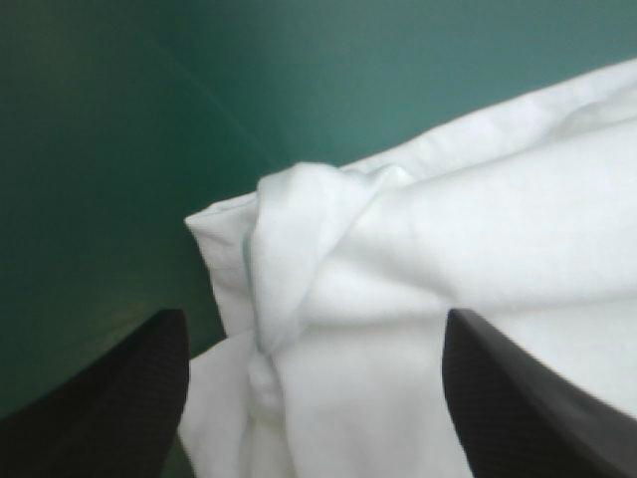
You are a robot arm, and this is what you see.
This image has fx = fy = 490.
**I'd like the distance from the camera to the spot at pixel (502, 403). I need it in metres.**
0.088 m

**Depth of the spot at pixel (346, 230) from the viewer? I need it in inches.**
6.1 in

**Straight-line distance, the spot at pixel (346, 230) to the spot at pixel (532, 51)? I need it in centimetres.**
9.3 cm

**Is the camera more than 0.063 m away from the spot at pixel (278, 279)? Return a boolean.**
True

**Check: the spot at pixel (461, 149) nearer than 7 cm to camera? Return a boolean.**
False

